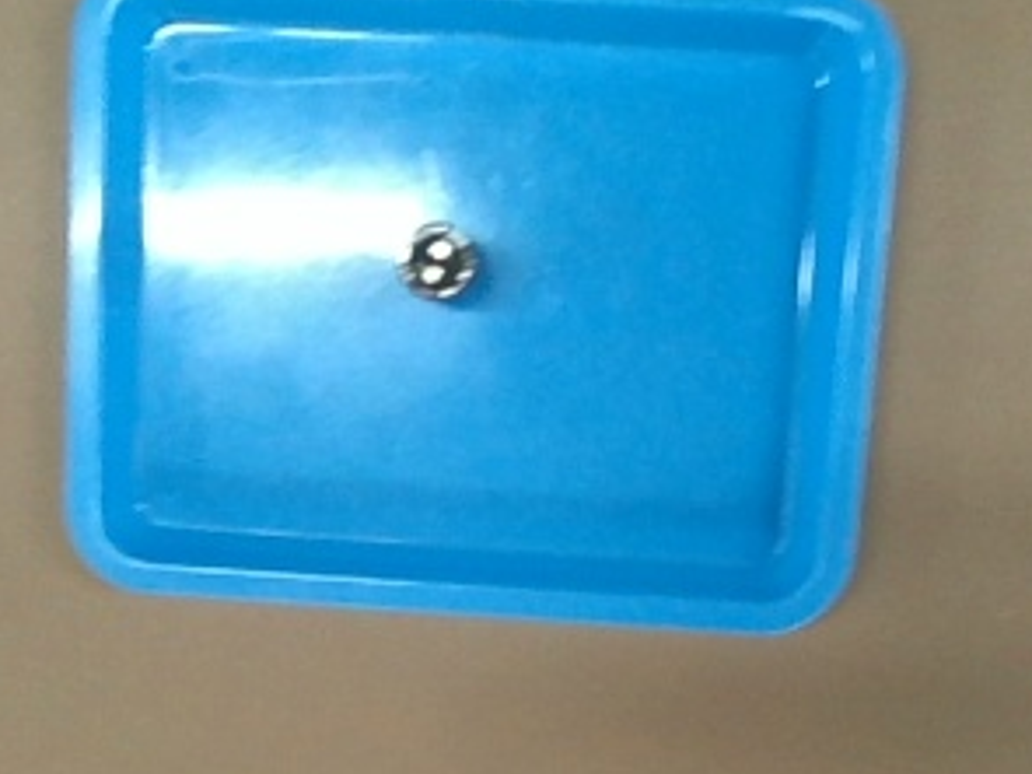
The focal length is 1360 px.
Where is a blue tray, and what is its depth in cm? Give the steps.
Pixel: (134, 439)
Endpoints: (68, 265), (878, 312)
Size in pixels = √((878 − 68)² + (312 − 265)²) = 811 px
True size ≈ 33.6 cm
Depth = focal length × true size ÷ size in pixels = 1360 × 33.6 ÷ 811 = 56.3 cm
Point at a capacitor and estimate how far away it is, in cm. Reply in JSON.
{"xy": [439, 264], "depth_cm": 53.3}
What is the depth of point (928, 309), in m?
0.579
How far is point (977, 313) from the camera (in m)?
0.578
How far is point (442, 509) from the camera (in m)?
0.600
